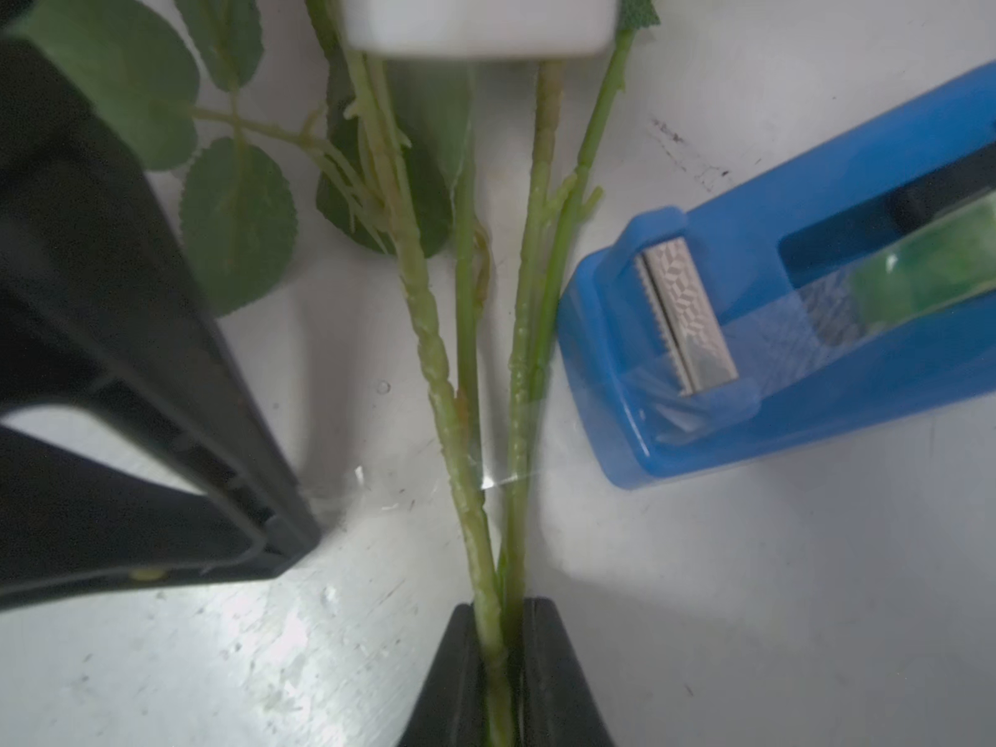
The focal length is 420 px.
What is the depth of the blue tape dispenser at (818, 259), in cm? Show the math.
Actual span ≈ 4.9 cm
Edges: (790, 161), (867, 426)
Span in pixels = √((867 - 790)² + (426 - 161)²) = 276 px
Depth = focal length · actual span / span in pixels = 420 · 4.9 / 276 = 7.5 cm
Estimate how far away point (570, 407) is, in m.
0.106
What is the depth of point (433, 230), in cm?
10.5
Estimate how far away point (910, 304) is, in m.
0.068
